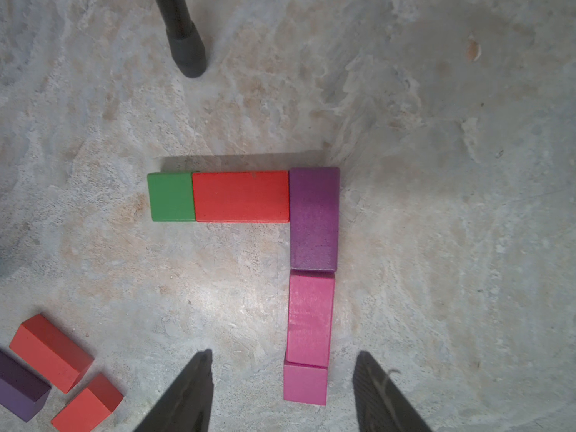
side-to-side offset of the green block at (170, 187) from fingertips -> Looks like 73 mm left.
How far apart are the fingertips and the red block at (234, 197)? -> My estimate: 95 mm.
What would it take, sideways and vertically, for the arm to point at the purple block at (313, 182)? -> 17 mm right and 34 mm up, roughly.
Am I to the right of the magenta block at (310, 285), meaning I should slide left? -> No.
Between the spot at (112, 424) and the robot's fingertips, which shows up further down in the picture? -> The spot at (112, 424) is further down in the picture.
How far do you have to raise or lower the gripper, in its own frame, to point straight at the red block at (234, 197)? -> Shift 23 mm up.
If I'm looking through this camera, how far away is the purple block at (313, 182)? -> The depth is 153 mm.
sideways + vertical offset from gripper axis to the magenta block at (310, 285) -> Go 17 mm right and 26 mm down.
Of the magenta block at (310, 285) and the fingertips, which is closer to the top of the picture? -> The magenta block at (310, 285) is nearer the top of the picture than the fingertips.
